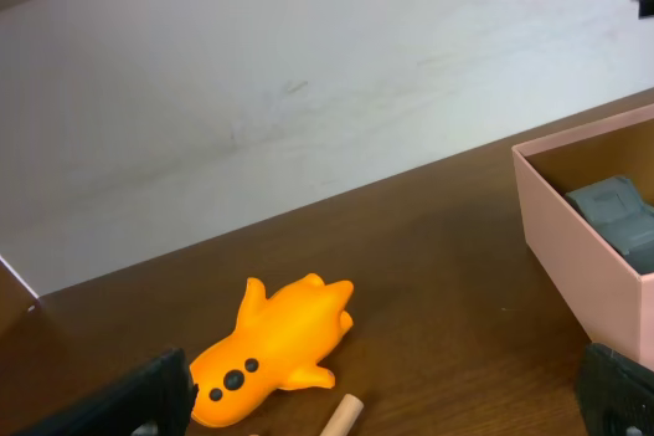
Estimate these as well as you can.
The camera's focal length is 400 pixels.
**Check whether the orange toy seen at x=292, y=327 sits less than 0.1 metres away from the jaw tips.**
no

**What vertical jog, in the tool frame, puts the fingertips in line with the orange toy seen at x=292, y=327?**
0.135 metres down

